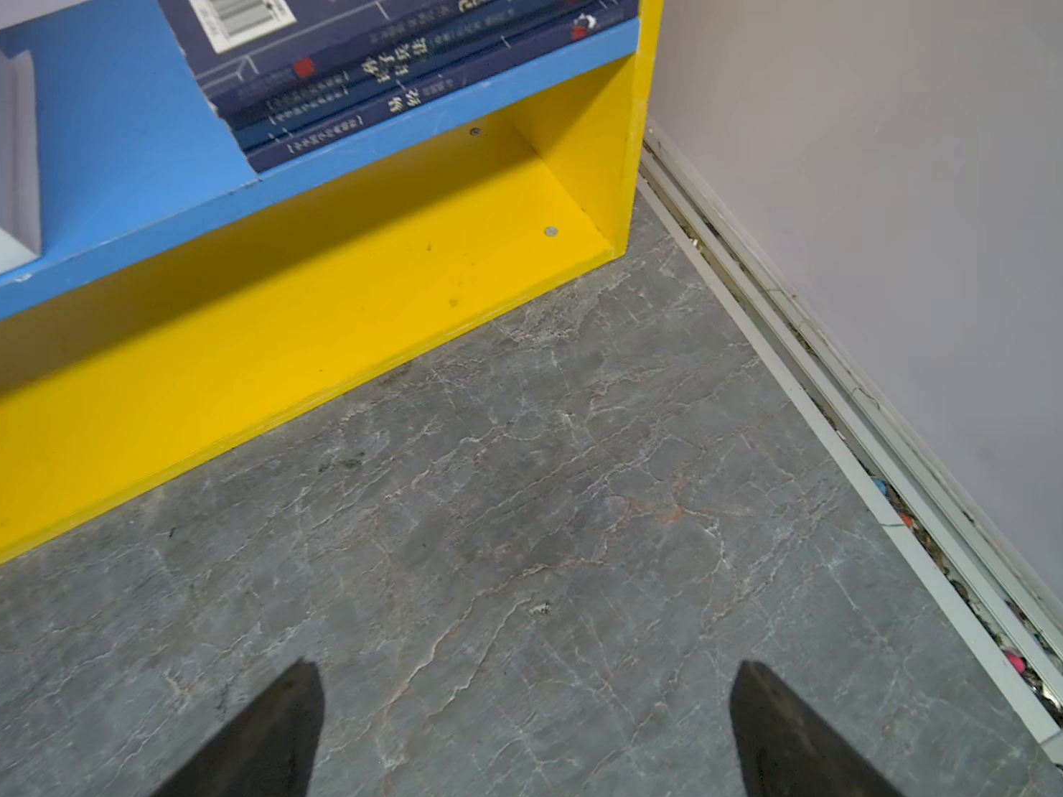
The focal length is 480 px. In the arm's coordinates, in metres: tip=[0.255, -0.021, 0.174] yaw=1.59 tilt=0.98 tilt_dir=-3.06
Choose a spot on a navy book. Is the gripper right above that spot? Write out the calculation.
Navy book: pixel (539, 37)
Going straight down, the gripper lands at: (551, 696)
Gap right in the image ≈ 0.009 m, after correcting for the viewing angle (in raw pixels, the point is left of the landing spot)
Gap up in the image ≈ 0.227 m
Image right, in the arm's axes = (cos(yaw), sin(yaw)) = (cos(1.59), sin(1.59)) = (-0.019, 1.000)
Image up, in the arm's axes = (-sin(yaw), cos(yaw)) = (-1.000, -0.019)
Move = gap right * image right + gap up * image up = 0.009 * (-0.019, 1.000) + 0.227 * (-1.000, -0.019) = (-0.227, 0.005) m
Target = tip + move = (0.255, -0.021) + (-0.227, 0.005) = (0.028, -0.016) m
Length of the move = sqrt((-0.227)^2 + 0.005^2) = 0.227 m
Lined up (within 0.02 m)? 0.227 >= 0.02, so no
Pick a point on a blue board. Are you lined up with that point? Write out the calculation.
Blue board: pixel (146, 177)
Going straight down, the gripper lands at: (551, 696)
Gap right in the image ≈ -0.151 m
Gap up in the image ≈ 0.171 m
Image right, in the arm's axes = (cos(yaw), sin(yaw)) = (cos(1.59), sin(1.59)) = (-0.019, 1.000)
Image up, in the arm's axes = (-sin(yaw), cos(yaw)) = (-1.000, -0.019)
Move = gap right * image right + gap up * image up = -0.151 * (-0.019, 1.000) + 0.171 * (-1.000, -0.019) = (-0.168, -0.154) m
Target = tip + move = (0.255, -0.021) + (-0.168, -0.154) = (0.087, -0.175) m
Length of the move = sqrt((-0.168)^2 + (-0.154)^2) = 0.228 m
Lined up (within 0.02 m)? 0.228 >= 0.02, so no
